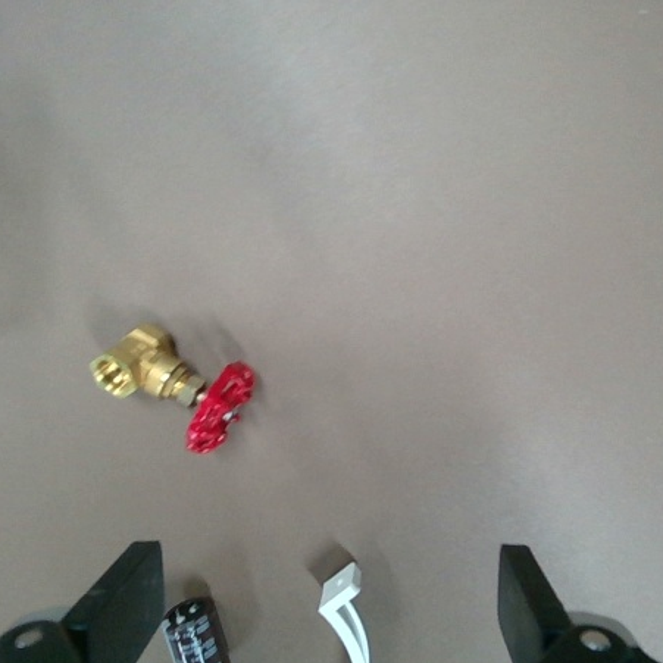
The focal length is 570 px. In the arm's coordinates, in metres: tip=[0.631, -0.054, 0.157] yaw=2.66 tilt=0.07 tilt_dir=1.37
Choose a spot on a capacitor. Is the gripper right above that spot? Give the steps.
Capacitor: pixel (193, 631)
Spot straight below the gripper: (342, 423)
Error right in the image ≈ -0.086 m
Error up in the image ≈ -0.112 m
Image right, in the arm's axes = (cos(yaw), sin(yaw)) = (cos(2.66), sin(2.66)) = (-0.886, 0.463)
Image up, in the arm's axes = (-sin(yaw), cos(yaw)) = (-0.463, -0.886)
Move = error right × image right + error up × image up = -0.086 × (-0.886, 0.463) + (-0.112) × (-0.463, -0.886) = (0.128, 0.059) m
New position = tip + move = (0.631, -0.054) + (0.128, 0.059) = (0.759, 0.005) m
Length of the move = √(0.128² + 0.059²) = 0.141 m
Lined up (within 0.02 m)? 0.141 ≥ 0.02, so no
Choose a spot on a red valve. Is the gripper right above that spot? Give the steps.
Red valve: pixel (233, 388)
Spot straight below the gripper: (342, 423)
Error right in the image ≈ -0.054 m
Error up in the image ≈ 0.028 m
Image right, in the arm's axes = (cos(yaw), sin(yaw)) = (cos(2.66), sin(2.66)) = (-0.886, 0.463)
Image up, in the arm's axes = (-sin(yaw), cos(yaw)) = (-0.463, -0.886)
Move = error right × image right + error up × image up = -0.054 × (-0.886, 0.463) + 0.028 × (-0.463, -0.886) = (0.035, -0.050) m
New position = tip + move = (0.631, -0.054) + (0.035, -0.050) = (0.666, -0.104) m
Length of the move = √(0.035² + (-0.050)²) = 0.061 m
Lined up (within 0.02 m)? 0.061 ≥ 0.02, so no
